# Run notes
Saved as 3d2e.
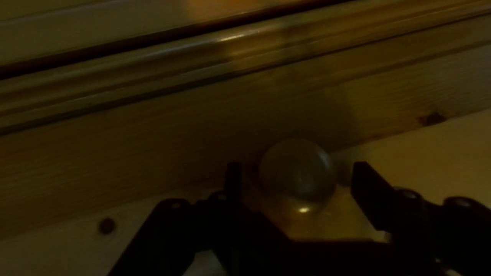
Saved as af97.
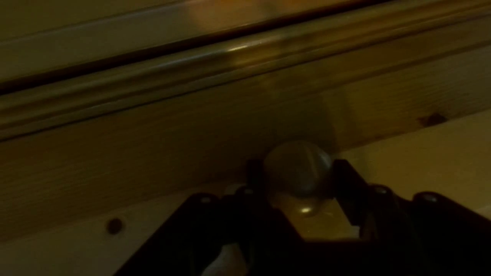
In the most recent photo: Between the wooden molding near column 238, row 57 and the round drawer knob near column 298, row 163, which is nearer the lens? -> Of the round drawer knob near column 298, row 163 and the wooden molding near column 238, row 57, the shallower in depth is the round drawer knob.
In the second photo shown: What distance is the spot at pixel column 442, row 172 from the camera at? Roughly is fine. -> The distance from the camera to the spot at pixel column 442, row 172 is 7 inches.
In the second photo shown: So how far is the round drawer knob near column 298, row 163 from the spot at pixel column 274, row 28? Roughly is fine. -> Straight-line distance, the round drawer knob near column 298, row 163 to the spot at pixel column 274, row 28: 4 inches.
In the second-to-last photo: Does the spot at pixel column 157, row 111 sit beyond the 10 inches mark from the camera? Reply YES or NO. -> NO
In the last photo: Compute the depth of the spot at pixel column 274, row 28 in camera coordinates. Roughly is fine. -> The image puts the spot at pixel column 274, row 28 at a depth of 8 inches.
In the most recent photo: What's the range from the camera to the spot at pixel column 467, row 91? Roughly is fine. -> Along the camera's viewing axis, the spot at pixel column 467, row 91 is 8 inches out.
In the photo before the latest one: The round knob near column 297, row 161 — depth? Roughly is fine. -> The camera is separated from the round knob near column 297, row 161 by 6 inches.
